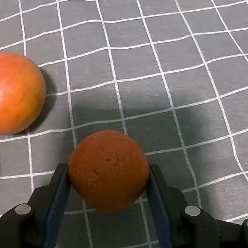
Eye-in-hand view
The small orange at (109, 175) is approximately 1.6 inches in width.
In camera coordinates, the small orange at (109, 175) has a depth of 3.8 inches.
